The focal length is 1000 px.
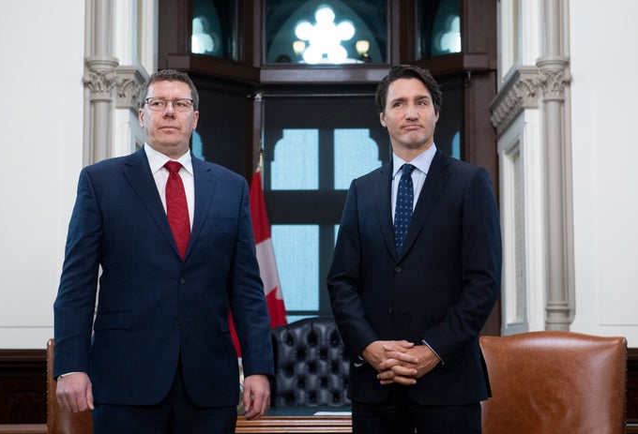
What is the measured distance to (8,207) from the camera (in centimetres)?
533

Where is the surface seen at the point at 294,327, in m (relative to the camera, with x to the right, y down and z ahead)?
(-0.14, 0.64, 5.76)

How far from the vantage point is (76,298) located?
2.57 meters

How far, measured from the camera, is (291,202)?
7.00 m

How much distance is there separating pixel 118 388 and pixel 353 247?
0.80 metres

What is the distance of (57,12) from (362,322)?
3.41m

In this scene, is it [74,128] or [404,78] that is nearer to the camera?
[404,78]

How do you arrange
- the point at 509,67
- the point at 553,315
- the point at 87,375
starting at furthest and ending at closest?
the point at 509,67 → the point at 553,315 → the point at 87,375

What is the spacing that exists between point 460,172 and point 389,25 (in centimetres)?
435

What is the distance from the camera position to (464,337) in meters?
2.64

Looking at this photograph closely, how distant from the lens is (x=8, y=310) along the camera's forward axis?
5.28 meters

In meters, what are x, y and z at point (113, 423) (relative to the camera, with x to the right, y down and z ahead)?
(-0.51, 0.52, 2.49)

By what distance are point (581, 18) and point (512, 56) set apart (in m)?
0.82

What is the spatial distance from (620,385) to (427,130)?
4.19ft

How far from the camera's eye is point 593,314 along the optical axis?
5.32 meters

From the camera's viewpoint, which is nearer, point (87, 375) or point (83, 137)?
point (87, 375)

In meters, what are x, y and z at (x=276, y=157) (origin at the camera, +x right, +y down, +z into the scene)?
(-0.30, -0.42, 7.04)

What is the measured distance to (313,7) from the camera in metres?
7.11

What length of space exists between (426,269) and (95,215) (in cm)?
91

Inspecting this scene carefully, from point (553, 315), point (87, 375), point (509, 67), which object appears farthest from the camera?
point (509, 67)

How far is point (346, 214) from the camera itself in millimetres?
2997

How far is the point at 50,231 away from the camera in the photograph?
5311mm

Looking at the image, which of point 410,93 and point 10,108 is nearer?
point 410,93
